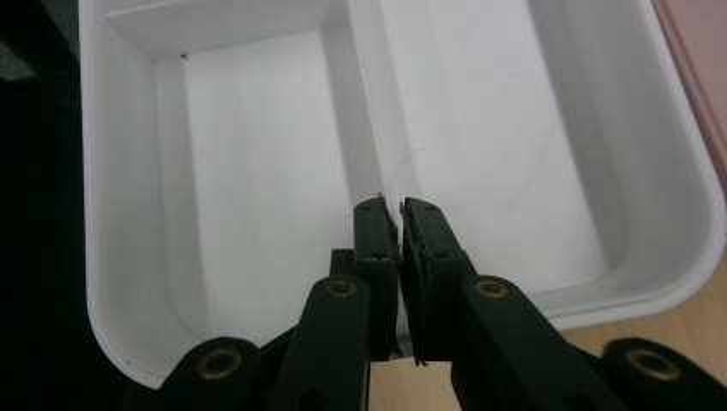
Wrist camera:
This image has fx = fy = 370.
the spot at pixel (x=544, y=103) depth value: 0.198 metres
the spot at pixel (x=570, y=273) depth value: 0.177 metres
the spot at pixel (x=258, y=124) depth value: 0.210 metres
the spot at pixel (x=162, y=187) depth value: 0.205 metres
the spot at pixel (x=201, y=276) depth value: 0.194 metres
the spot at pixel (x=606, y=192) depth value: 0.177 metres
